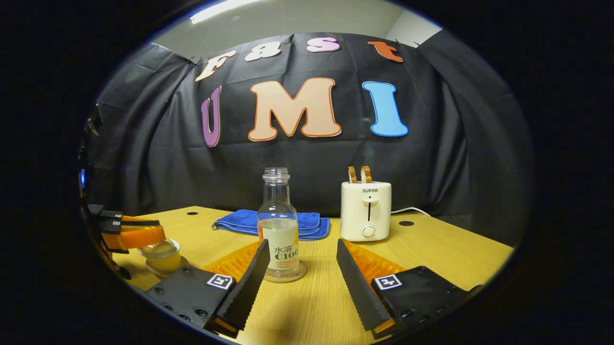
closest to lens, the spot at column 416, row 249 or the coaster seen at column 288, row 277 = the coaster seen at column 288, row 277
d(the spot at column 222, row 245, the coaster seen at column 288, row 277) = 0.213 m
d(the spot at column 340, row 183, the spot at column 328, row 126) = 0.250 m
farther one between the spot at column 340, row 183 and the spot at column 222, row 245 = the spot at column 340, row 183
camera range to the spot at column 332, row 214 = 0.584 m
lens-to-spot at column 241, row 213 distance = 0.546 m
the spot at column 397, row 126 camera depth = 0.500 m
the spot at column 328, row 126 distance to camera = 0.552 m
